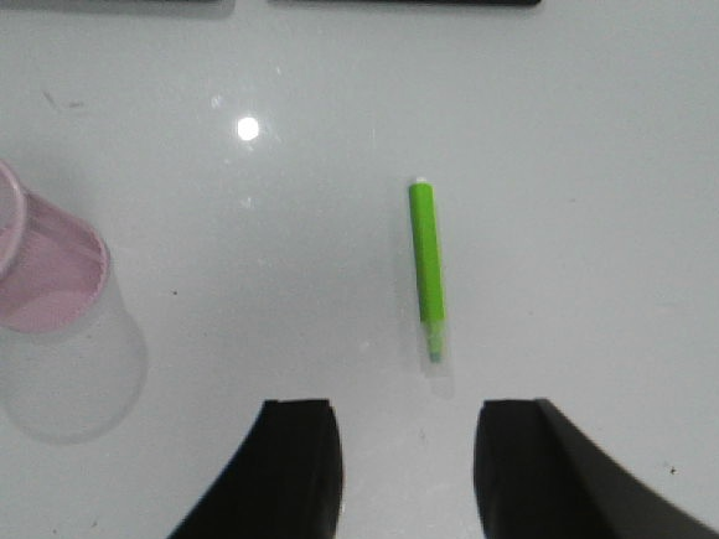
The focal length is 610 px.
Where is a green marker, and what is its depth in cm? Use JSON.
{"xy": [423, 205], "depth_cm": 39.5}
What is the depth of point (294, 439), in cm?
10.0
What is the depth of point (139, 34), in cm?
44.0
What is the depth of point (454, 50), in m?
0.44
